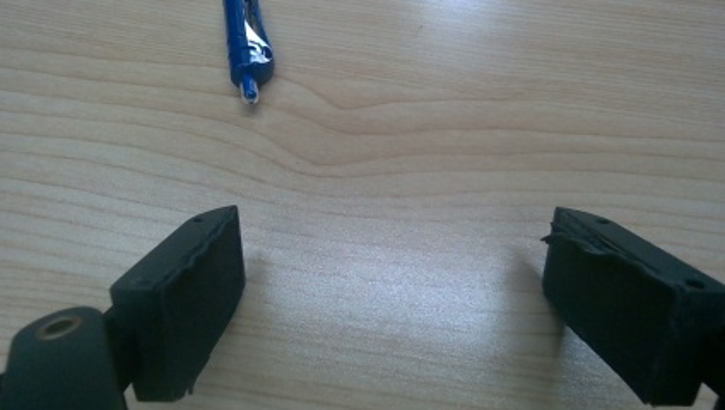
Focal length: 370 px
### How far is the point at (x=365, y=373) from where the picture was taken in centimeters? No need to be exact. Number only.
9

### Measure the point at (x=423, y=284) to the point at (x=117, y=267), straight line. (Unit: centimeters) No need to be exact. Number only.
9

### Looking at this photo, what's the depth of the point at (x=423, y=284) in centimeters? No need to be exact. Number only.
10

